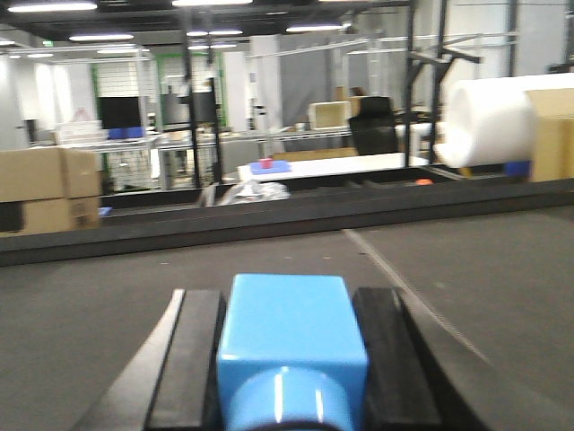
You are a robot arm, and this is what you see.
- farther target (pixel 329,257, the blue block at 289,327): pixel 329,257
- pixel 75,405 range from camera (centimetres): 58
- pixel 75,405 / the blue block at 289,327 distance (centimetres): 61
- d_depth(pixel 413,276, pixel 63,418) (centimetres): 34
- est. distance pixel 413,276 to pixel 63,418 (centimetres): 64
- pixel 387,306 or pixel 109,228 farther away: pixel 109,228
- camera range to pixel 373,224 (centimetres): 124
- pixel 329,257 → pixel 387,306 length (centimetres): 92
